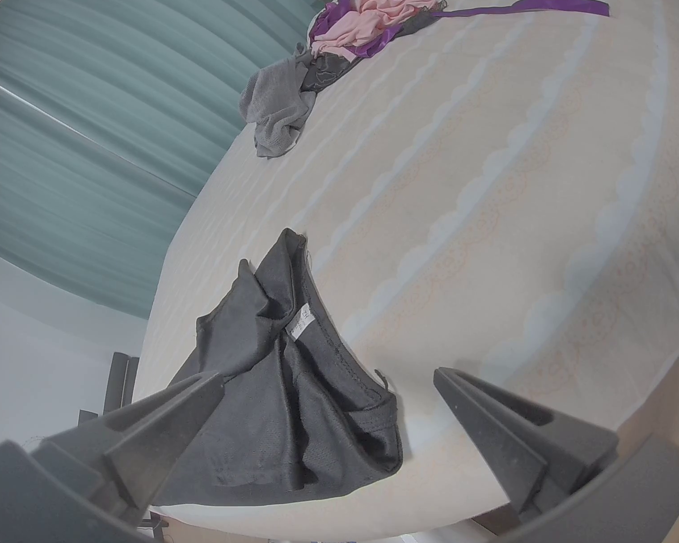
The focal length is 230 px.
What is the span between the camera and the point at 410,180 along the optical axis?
16.9cm

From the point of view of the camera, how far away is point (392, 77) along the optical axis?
24.4cm

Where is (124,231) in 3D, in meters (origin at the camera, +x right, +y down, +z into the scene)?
(-1.783, -0.316, 1.435)

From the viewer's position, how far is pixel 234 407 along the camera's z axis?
0.193 meters

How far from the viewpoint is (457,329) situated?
4.40 inches

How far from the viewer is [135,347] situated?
70.70 inches

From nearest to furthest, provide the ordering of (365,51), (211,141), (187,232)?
1. (365,51)
2. (187,232)
3. (211,141)

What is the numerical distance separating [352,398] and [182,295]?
58.2 cm

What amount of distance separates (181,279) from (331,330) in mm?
655

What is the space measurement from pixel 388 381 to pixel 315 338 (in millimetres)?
64

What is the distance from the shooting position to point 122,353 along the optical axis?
160.6 centimetres

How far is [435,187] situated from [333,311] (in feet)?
0.381

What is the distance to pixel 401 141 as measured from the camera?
0.622 ft

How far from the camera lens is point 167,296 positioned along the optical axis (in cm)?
70.1

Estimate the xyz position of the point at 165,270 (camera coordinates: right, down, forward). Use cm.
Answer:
(-91.2, 0.4, 102.6)

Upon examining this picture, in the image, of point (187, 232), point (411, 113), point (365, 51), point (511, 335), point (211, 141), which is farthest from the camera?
point (211, 141)

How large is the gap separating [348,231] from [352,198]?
3.6cm

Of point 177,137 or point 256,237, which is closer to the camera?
point 256,237

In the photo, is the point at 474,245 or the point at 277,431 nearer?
the point at 474,245

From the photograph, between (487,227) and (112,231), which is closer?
(487,227)

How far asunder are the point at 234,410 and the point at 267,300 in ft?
0.373

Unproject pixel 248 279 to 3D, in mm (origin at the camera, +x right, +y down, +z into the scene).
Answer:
(-102, 10, 249)

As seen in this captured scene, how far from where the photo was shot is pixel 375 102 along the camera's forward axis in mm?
246
